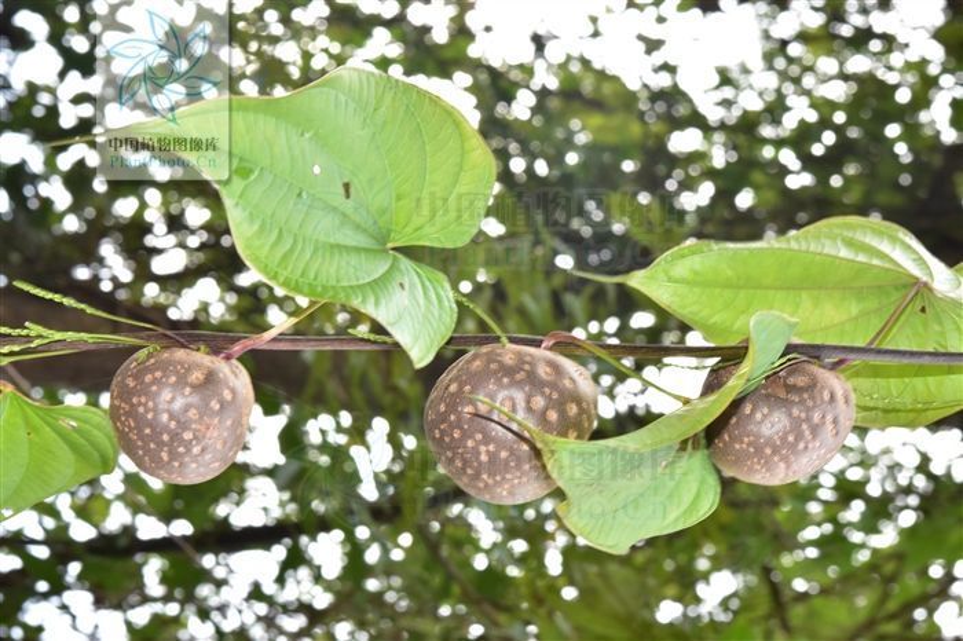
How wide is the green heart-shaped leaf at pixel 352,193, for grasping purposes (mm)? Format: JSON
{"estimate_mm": 91}

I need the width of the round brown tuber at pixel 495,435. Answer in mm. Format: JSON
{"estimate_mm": 49}

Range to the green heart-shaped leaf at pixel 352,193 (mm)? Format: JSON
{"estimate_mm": 428}

